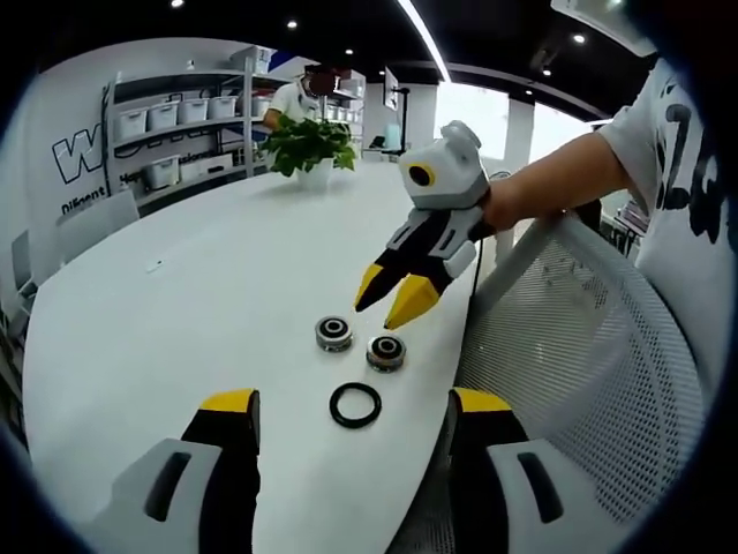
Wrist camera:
Of the pair point x=569, y=313 and point x=224, y=98, the one farther out is point x=224, y=98.
From the lens, point x=293, y=249 is about 46.4 cm away.
Along the optical axis, point x=296, y=386 is offset behind point x=414, y=429 by 3.3 cm.
Point x=416, y=375 appears at a camera distance of 24.2 cm.
Relative to the camera, point x=239, y=115 sits at a depth of 191.5 cm.
